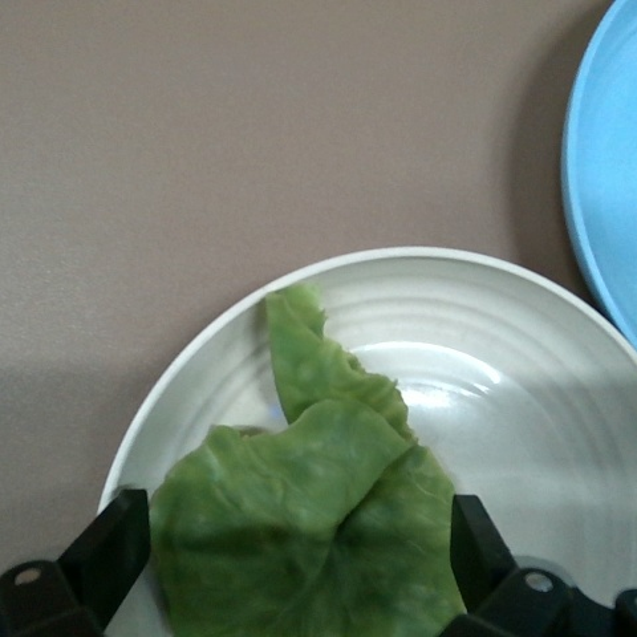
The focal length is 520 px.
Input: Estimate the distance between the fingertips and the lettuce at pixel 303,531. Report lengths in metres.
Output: about 0.006 m
